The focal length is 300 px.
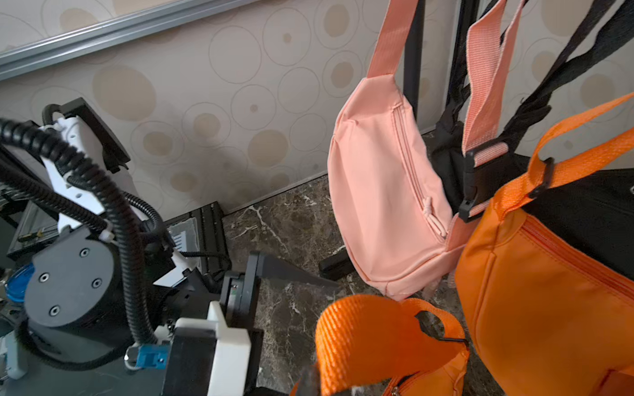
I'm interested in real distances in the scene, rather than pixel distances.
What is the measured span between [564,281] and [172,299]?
1.128ft

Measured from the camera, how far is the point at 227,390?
169 mm

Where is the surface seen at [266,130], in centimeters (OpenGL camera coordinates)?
(-12.3, 15.3, -74.7)

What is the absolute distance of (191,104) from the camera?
646 millimetres

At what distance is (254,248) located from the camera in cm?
70.5

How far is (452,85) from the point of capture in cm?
84.7

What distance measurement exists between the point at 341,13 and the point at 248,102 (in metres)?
0.266

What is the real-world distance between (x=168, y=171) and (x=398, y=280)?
601 millimetres

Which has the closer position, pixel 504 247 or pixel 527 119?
pixel 527 119

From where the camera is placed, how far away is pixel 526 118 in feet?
0.764

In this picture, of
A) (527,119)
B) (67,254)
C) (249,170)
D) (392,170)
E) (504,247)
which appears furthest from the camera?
(249,170)

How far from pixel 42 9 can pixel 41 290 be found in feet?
1.637

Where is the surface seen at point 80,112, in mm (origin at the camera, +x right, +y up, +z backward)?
(-302, 102, -393)

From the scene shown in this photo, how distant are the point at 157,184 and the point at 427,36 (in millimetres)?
738

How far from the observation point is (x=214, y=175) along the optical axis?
77.2cm

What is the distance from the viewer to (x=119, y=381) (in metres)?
0.554

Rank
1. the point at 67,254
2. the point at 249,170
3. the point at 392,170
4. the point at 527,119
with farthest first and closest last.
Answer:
the point at 249,170 > the point at 392,170 > the point at 527,119 > the point at 67,254

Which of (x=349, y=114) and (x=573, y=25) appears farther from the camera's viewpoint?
(x=573, y=25)

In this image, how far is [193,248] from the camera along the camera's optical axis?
72.9 cm

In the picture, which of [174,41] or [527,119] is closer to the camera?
[527,119]

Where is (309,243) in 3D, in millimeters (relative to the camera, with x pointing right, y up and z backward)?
(-17, -98, -687)

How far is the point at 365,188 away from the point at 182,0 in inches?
17.21

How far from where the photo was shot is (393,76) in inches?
15.38
